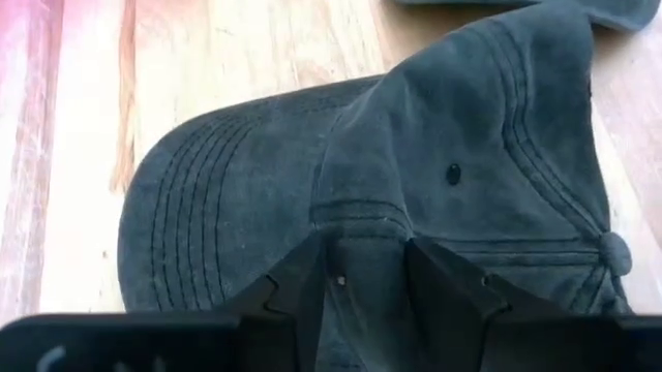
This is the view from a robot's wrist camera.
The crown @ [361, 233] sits 9.8 centimetres from the camera.
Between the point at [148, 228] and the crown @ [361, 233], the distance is 8.1 centimetres.
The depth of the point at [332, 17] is 18.8 centimetres.
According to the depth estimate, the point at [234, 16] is 19.5 centimetres from the camera.
